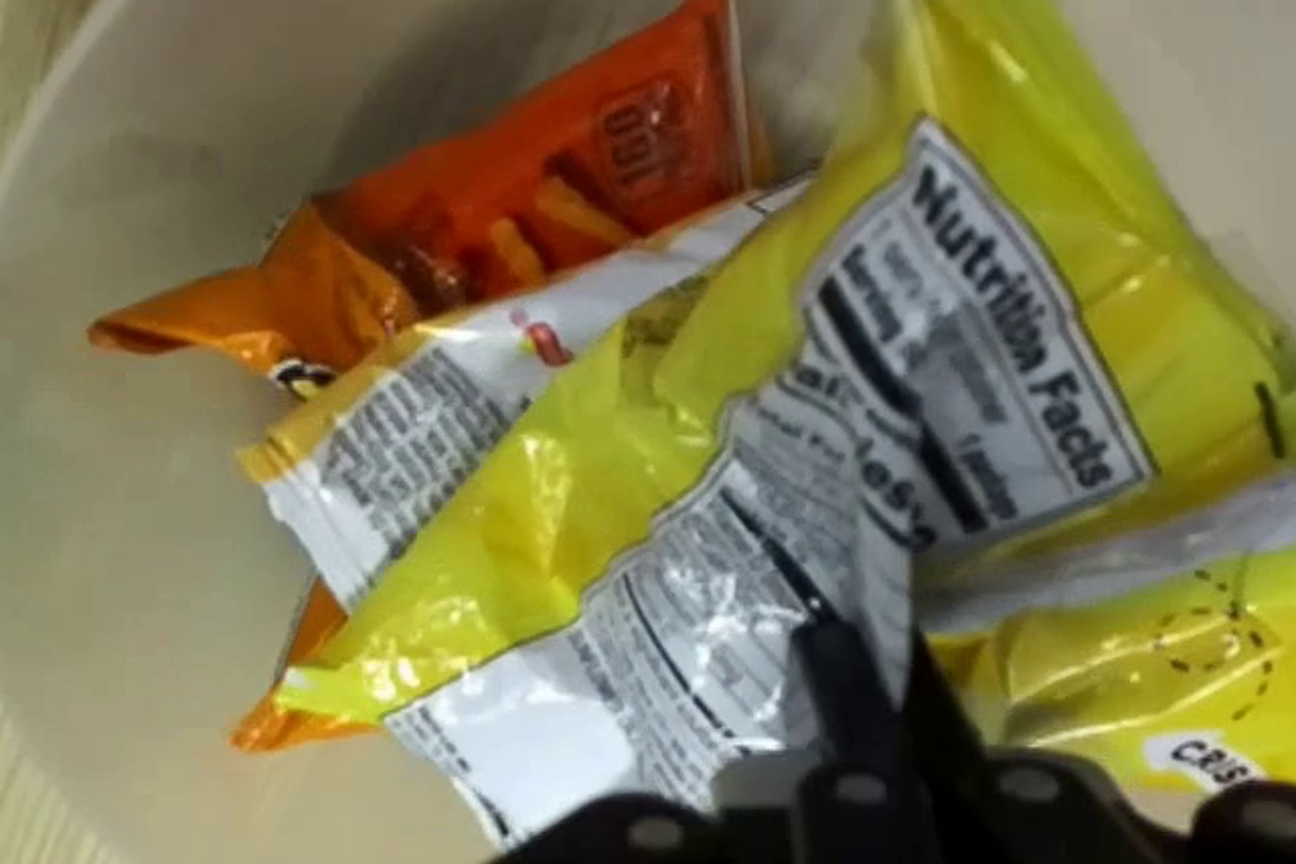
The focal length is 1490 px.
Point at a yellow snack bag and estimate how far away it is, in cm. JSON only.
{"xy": [970, 367], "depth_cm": 15.0}
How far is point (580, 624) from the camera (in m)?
0.18
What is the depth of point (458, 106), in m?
0.25
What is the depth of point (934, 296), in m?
0.15
